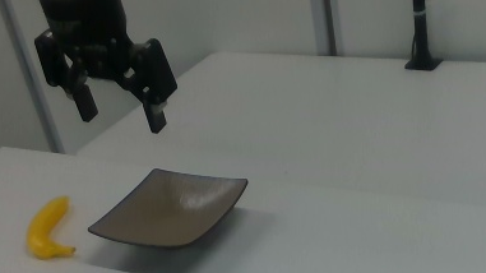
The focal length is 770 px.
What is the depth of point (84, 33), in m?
0.751
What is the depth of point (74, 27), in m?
0.746
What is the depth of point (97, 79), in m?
0.821
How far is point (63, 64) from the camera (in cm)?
85.1
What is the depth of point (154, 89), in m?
0.794
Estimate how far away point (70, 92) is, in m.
0.846
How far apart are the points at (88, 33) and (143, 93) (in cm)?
8.3
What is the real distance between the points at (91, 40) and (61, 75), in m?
0.114
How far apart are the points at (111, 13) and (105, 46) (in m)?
0.038
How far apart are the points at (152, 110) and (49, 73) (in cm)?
12.4
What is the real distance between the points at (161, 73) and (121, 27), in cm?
5.8
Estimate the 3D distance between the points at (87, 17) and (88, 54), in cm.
6.2
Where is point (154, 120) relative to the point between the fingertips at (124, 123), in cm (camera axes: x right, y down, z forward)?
4.1, 0.1, -3.2
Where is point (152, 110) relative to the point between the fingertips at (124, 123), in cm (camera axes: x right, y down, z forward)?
4.0, -0.8, -4.1
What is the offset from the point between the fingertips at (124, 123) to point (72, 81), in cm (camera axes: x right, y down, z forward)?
-4.6, -4.0, -3.8
